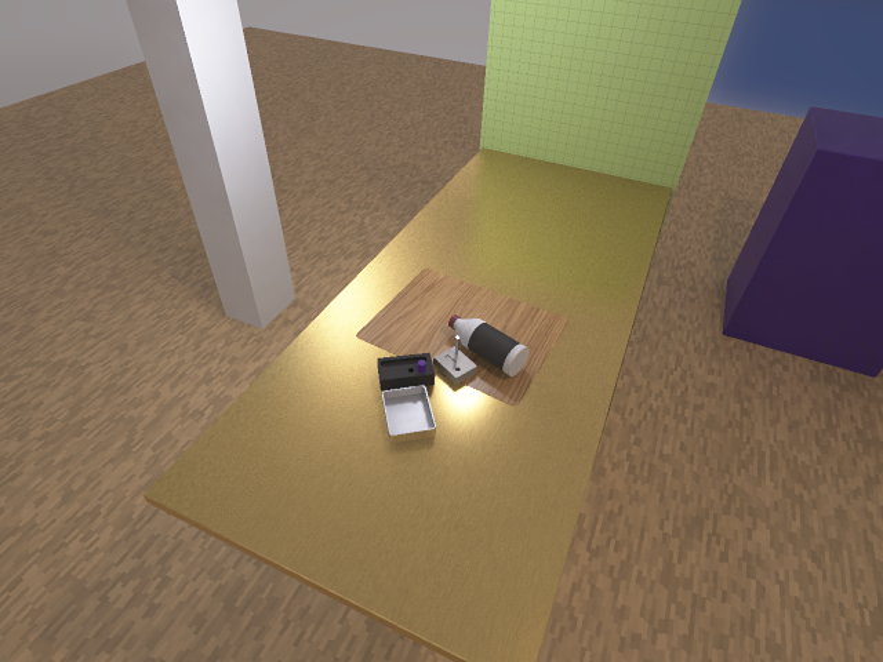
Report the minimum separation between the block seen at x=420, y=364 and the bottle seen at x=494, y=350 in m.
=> 0.075
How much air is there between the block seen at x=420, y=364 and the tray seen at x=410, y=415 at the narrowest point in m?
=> 0.016
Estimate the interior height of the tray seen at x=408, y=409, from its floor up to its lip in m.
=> 0.020
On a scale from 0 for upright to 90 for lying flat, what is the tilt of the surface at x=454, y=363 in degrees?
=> 88
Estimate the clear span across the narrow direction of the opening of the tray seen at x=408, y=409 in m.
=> 0.080
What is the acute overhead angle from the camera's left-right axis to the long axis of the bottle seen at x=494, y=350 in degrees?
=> 43
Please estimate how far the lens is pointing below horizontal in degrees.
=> 42
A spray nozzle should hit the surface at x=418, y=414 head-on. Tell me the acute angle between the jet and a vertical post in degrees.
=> 0
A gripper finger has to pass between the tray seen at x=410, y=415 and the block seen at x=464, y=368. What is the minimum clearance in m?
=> 0.063
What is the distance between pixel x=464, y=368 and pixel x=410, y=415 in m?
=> 0.150
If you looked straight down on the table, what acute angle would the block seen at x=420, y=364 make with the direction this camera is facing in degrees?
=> 78
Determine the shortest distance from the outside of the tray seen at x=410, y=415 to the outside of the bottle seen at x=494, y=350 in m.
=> 0.138
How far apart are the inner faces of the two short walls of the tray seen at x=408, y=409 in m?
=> 0.102
